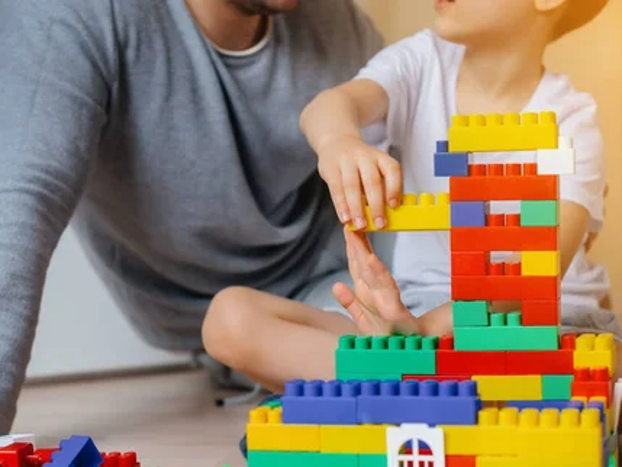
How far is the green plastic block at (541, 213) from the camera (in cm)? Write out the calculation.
Edge pixels: (519, 213), (557, 213)
True size ≈ 2.9 cm
Size in pixels = 557 − 519 = 38 px
Focal length ≈ 1140 px
Depth = focal length × true size / size in pixels = 1140 × 2.9 / 38 = 87.0 cm
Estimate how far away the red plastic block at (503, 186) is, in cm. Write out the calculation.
Edge pixels: (449, 188), (558, 186)
True size ≈ 8.6 cm
Size in pixels = √((558 − 449)² + (188 − 186)²) = 109 px
Depth = focal length × true size / size in pixels = 1140 × 8.6 / 109 = 89.9 cm
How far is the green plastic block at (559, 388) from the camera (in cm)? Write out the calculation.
Edge pixels: (541, 387), (571, 387)
True size ≈ 2.3 cm
Size in pixels = 571 − 541 = 30 px
Depth = focal length × true size / size in pixels = 1140 × 2.3 / 30 = 87.4 cm
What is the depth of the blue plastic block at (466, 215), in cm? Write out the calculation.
Edge pixels: (450, 214), (487, 214)
True size ≈ 2.9 cm
Size in pixels = 487 − 450 = 37 px
Depth = focal length × true size / size in pixels = 1140 × 2.9 / 37 = 89.4 cm
